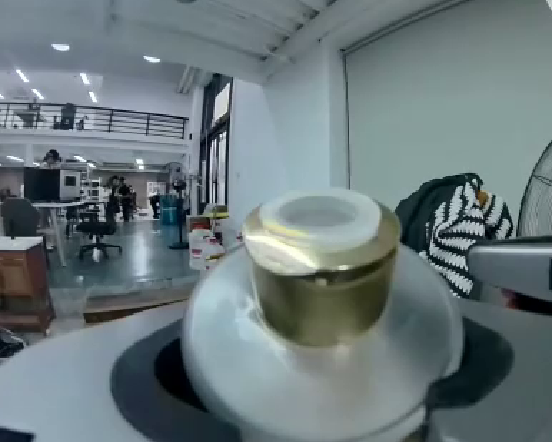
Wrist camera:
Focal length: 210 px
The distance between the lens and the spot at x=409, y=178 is one hundred thirty centimetres.
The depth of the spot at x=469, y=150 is ninety-three centimetres.
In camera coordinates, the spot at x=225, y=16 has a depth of one hundred fifty-two centimetres.
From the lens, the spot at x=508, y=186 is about seventy-seven centimetres away.
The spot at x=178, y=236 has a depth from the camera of four hundred twenty-one centimetres.
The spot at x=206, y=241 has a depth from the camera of two hundred twenty-eight centimetres.
